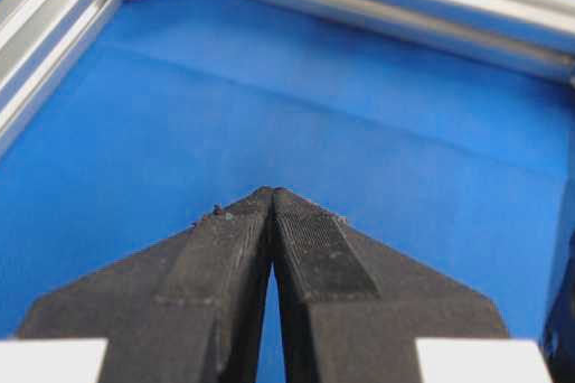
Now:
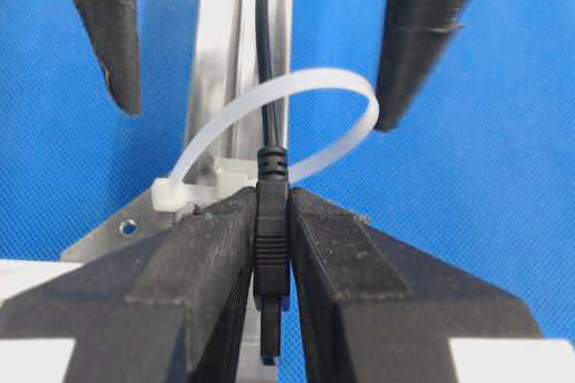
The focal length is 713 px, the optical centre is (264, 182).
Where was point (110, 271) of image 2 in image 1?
on the gripper
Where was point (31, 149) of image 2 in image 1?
out of view
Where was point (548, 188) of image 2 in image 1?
out of view
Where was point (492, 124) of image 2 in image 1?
out of view
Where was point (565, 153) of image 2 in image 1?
out of view
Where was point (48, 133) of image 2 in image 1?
out of view
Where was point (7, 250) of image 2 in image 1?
out of view
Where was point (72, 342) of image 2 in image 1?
on the gripper
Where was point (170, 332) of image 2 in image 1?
on the gripper
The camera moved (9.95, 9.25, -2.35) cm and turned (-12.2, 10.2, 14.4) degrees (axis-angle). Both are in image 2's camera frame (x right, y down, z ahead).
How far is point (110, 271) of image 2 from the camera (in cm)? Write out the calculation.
In image 1: it moves with the camera, so can't triangulate
Estimated depth ~ 8.7 cm
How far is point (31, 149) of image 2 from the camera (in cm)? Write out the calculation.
In image 1: out of view, so can't triangulate
Estimated depth ~ 22.5 cm
